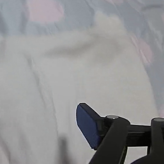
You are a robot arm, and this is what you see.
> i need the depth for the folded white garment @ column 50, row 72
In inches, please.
~11.4 inches
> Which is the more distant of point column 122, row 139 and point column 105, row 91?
point column 105, row 91
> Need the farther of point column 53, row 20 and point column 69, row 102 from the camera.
point column 53, row 20
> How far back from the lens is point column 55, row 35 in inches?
~12.8 inches
